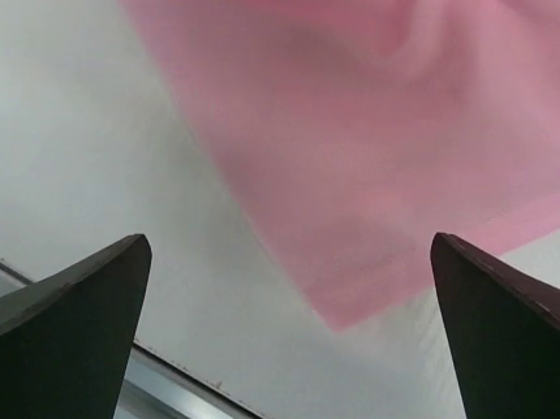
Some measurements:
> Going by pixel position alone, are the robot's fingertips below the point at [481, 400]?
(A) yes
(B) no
B
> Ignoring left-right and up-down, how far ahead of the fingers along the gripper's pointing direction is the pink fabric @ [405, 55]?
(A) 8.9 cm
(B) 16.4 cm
A
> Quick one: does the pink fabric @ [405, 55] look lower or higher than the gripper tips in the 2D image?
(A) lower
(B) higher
B
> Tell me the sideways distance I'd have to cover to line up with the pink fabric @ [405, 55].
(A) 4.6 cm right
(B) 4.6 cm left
A
